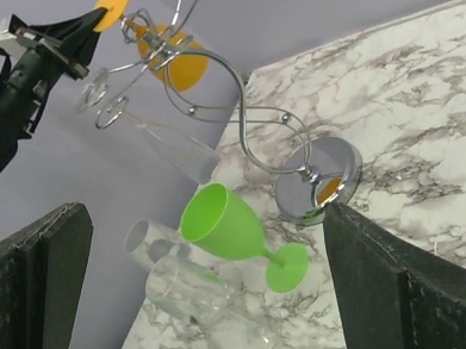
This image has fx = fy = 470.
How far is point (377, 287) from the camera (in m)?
0.098
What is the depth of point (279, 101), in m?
0.921
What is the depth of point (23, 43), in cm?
62.6
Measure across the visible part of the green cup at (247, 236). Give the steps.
Real size ≈ 18.4 cm
Endpoints: (189, 203), (306, 271)
Apparent size = √((306 − 189)² + (271 − 203)²) = 135 px
